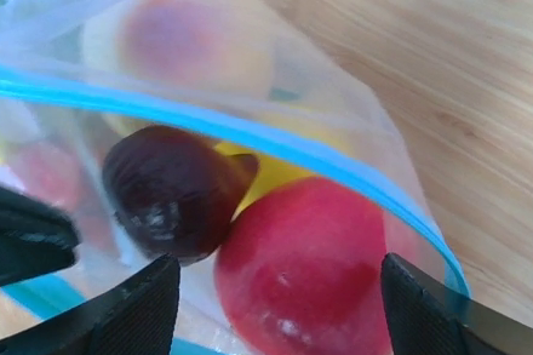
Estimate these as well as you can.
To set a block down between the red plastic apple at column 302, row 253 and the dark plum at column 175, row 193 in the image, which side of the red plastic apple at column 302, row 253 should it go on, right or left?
left

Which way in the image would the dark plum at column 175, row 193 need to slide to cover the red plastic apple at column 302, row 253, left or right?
right

